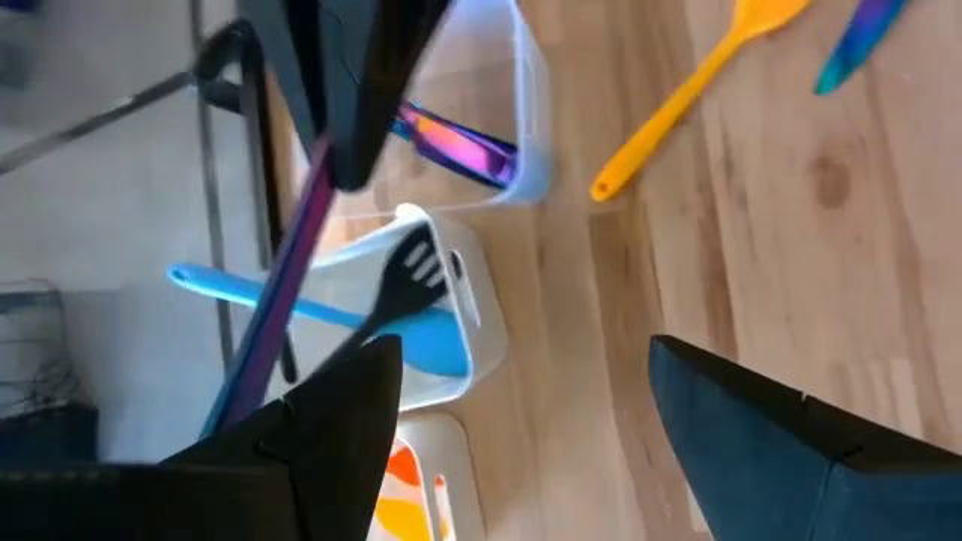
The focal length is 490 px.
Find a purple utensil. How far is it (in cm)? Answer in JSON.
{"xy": [450, 143], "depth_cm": 35.9}
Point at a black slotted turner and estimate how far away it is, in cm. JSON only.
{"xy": [406, 278], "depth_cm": 39.1}
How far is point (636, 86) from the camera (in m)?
0.352
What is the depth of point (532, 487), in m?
0.399
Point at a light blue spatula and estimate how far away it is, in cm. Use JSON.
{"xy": [429, 338], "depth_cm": 39.3}
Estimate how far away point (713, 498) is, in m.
0.083
